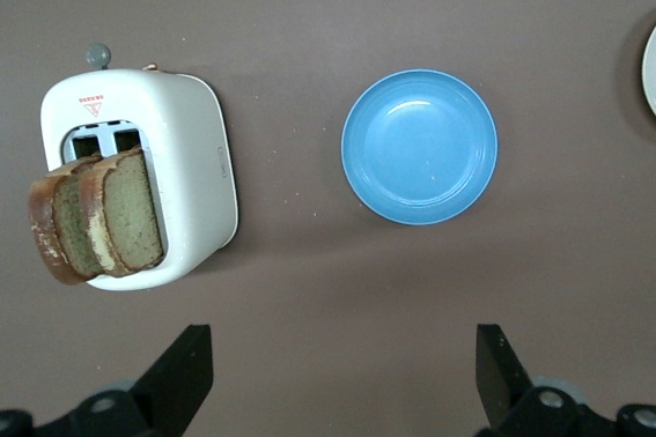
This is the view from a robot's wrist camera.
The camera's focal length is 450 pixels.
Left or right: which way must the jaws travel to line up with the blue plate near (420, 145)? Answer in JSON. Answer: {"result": "right"}
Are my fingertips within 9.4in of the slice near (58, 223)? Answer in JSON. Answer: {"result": false}
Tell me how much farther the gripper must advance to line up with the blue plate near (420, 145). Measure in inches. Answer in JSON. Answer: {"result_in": 16.8}
